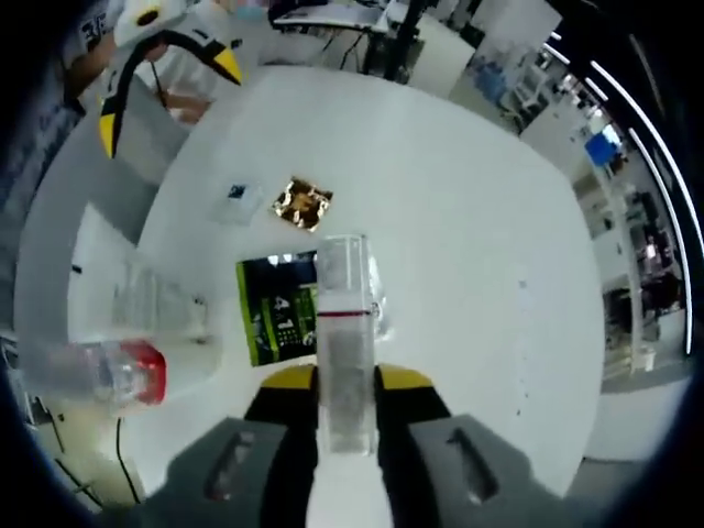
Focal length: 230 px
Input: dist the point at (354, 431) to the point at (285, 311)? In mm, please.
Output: 160 millimeters
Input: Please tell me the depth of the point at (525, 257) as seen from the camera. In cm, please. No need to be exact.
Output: Roughly 34 centimeters from the viewpoint.
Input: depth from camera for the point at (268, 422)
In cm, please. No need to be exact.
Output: 6 centimeters.
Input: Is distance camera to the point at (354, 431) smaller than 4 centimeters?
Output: No.
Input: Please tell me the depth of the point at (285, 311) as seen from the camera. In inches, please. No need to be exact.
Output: 9 inches.
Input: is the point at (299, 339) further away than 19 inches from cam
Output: No.
